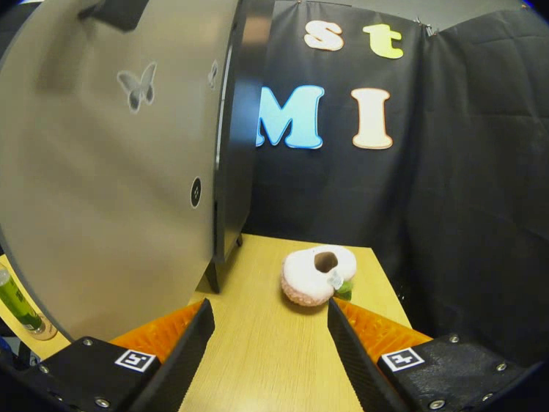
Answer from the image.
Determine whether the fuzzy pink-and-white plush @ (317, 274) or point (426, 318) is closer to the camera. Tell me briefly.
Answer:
Closer: the fuzzy pink-and-white plush @ (317, 274)
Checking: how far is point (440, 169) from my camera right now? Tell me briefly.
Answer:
The depth is 69.7 centimetres.
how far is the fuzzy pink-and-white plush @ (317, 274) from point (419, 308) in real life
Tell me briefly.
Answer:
The distance is about 63.9 centimetres.
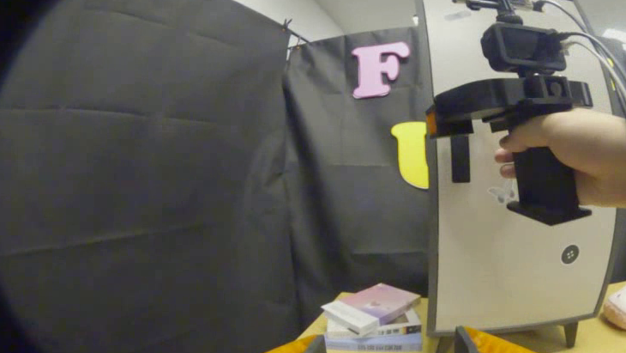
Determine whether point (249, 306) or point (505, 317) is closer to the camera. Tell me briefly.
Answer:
Closer: point (505, 317)
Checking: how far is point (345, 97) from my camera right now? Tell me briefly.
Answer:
The depth is 116.5 centimetres.
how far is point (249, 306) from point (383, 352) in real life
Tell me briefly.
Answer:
The distance is about 58.9 centimetres.
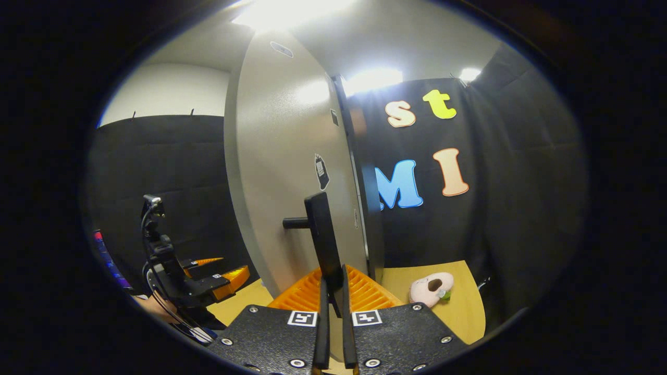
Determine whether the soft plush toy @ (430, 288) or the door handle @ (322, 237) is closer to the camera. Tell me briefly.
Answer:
Closer: the door handle
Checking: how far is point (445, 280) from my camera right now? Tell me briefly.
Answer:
The depth is 43.7 centimetres.
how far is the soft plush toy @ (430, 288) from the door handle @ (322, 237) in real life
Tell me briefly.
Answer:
The distance is about 60.6 centimetres.
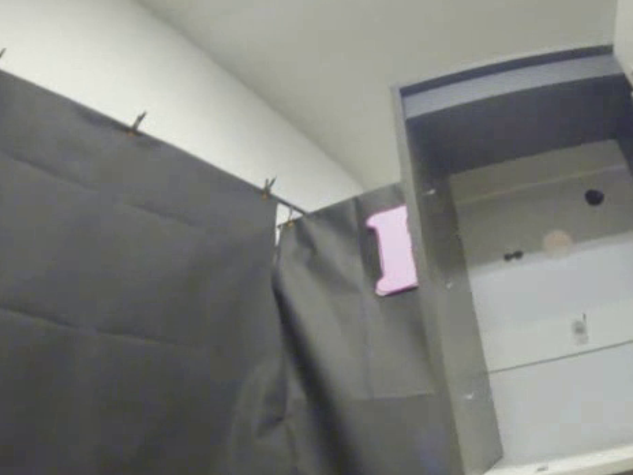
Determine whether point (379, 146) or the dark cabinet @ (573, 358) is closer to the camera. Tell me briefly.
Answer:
Closer: the dark cabinet @ (573, 358)
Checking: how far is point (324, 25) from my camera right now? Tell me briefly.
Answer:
The depth is 186.6 centimetres.
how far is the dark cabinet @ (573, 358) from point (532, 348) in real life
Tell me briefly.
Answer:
The distance is about 7.2 centimetres.
